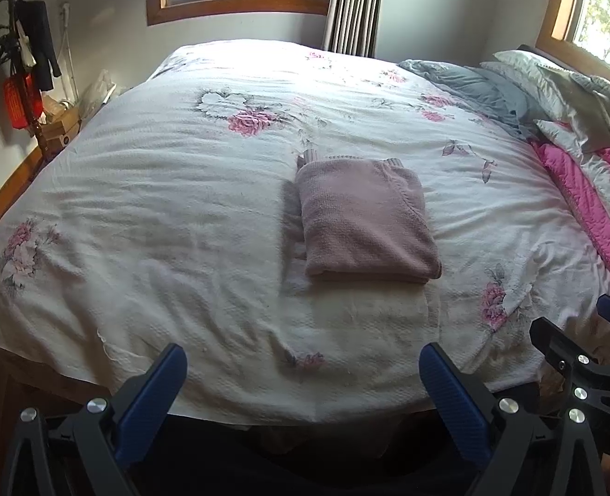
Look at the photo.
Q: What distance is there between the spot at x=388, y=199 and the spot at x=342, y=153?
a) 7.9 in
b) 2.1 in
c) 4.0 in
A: a) 7.9 in
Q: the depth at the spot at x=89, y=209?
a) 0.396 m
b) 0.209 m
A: a) 0.396 m
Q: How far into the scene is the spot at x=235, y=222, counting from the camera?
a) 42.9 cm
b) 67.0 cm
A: a) 42.9 cm
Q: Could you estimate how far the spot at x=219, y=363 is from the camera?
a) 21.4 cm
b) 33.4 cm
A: b) 33.4 cm
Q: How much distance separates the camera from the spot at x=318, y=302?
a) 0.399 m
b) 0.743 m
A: a) 0.399 m
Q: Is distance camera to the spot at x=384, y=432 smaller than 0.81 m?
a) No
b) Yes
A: b) Yes
